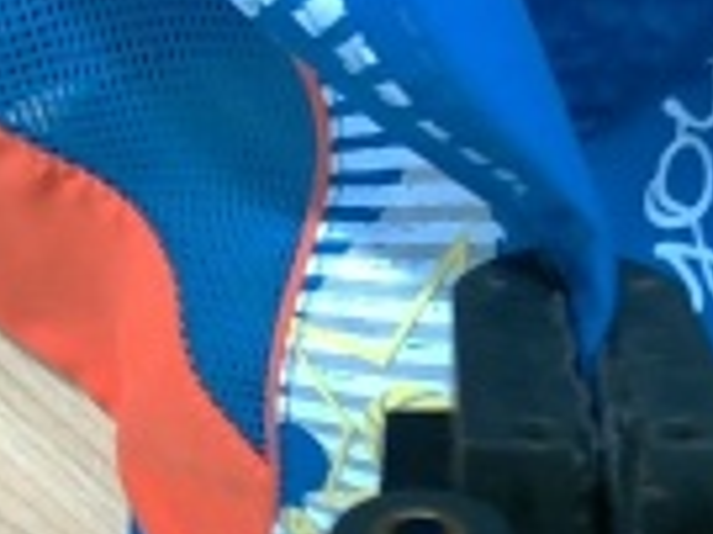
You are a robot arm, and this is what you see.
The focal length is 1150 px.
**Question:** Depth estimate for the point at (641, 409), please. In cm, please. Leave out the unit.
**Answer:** 8.2

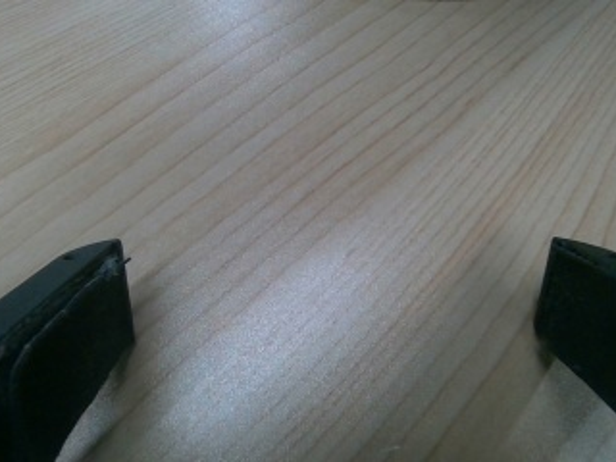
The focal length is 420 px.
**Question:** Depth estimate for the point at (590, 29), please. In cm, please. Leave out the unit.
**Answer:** 15.5

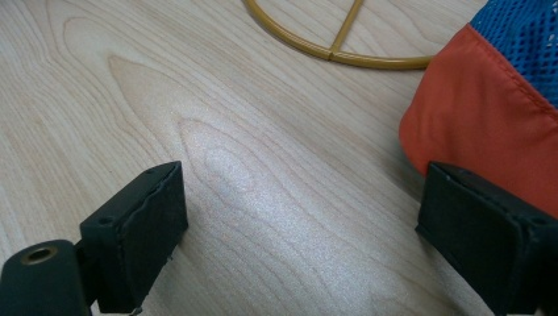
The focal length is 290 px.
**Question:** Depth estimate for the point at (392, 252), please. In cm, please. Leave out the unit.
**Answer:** 9.5

